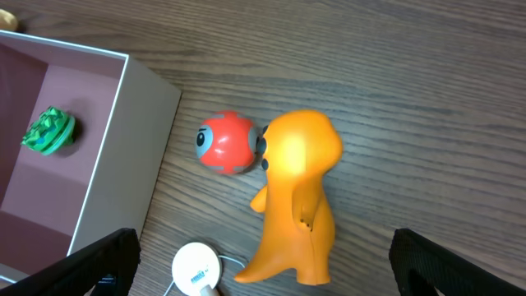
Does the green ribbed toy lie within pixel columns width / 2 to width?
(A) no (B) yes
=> (A)
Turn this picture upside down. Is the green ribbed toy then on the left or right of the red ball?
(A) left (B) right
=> (B)
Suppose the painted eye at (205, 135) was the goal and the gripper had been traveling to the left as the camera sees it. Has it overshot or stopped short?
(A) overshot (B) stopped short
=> (B)
